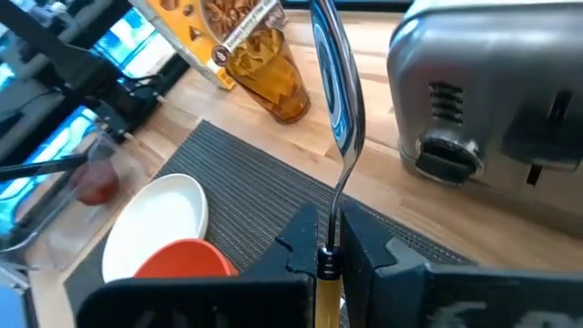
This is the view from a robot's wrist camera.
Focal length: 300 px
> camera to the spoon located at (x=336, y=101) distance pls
9.7cm
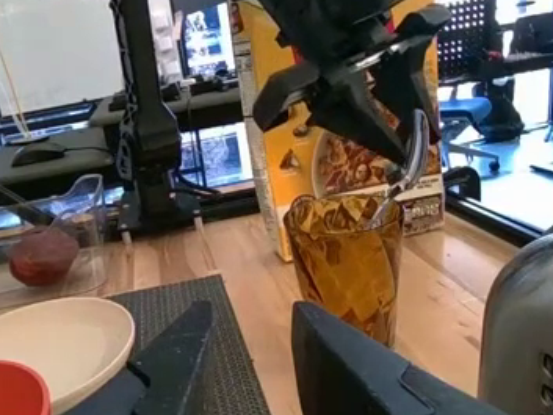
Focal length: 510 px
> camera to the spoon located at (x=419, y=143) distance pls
40.4cm
